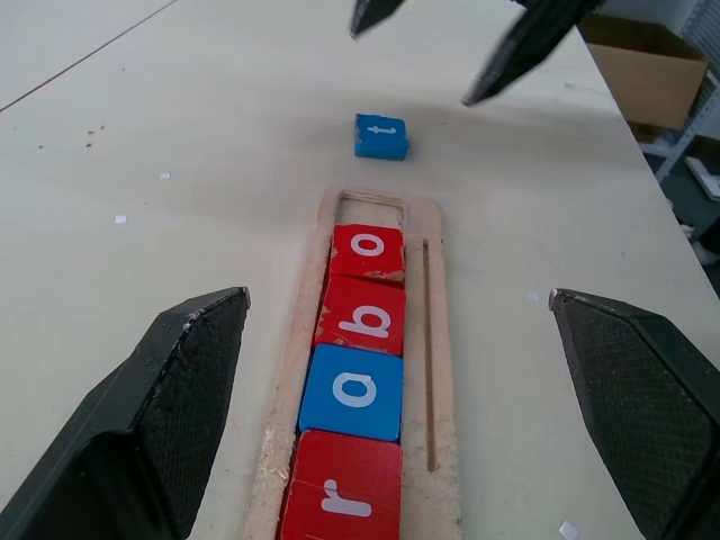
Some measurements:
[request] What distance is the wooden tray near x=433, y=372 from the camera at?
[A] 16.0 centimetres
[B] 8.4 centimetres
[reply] [A]
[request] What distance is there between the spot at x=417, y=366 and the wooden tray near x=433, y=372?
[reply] 0.6 centimetres
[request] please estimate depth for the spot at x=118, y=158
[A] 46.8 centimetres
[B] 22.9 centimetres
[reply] [B]
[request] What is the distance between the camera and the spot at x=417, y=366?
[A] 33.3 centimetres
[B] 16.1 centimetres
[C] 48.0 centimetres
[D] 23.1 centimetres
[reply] [B]
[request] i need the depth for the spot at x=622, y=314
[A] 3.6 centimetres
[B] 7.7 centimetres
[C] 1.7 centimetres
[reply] [B]
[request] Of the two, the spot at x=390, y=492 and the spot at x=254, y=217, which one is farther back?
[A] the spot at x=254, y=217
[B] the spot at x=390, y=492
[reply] [A]
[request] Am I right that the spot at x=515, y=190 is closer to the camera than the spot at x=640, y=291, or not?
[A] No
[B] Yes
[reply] [A]
